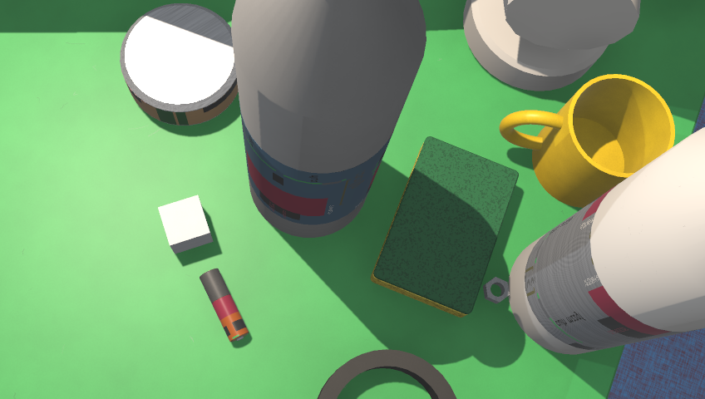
the cube at pixel <185, 224> depth	52.7cm
the spot at pixel <146, 76> camera depth	54.6cm
the spot at pixel <338, 59>/the battery at pixel <224, 305> farther from lens	the battery at pixel <224, 305>
